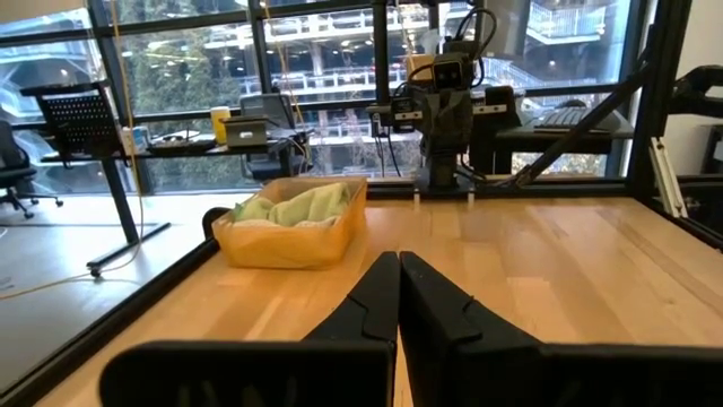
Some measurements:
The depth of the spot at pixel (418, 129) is 613 mm.
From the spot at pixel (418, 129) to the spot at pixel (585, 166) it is 549 mm.
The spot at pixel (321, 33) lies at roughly 3241 mm from the camera.
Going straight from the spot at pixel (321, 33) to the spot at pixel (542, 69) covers 1963 mm.
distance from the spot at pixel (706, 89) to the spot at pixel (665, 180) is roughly 371 mm
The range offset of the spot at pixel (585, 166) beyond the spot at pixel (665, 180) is 284 mm.
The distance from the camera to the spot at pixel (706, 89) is 807 mm.
